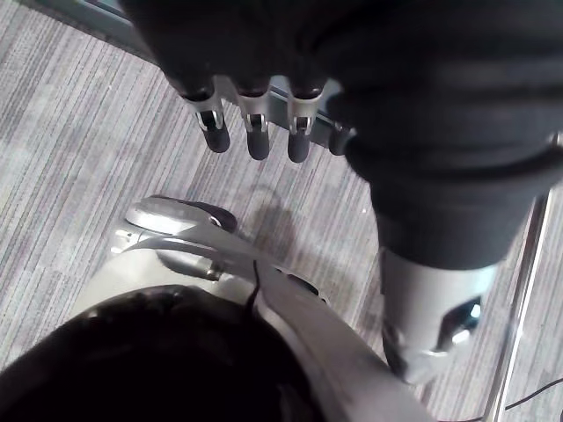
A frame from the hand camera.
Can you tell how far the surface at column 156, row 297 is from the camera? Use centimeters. 15.1cm
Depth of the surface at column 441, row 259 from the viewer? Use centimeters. 7.3cm
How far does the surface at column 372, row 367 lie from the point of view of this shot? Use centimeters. 12.3cm
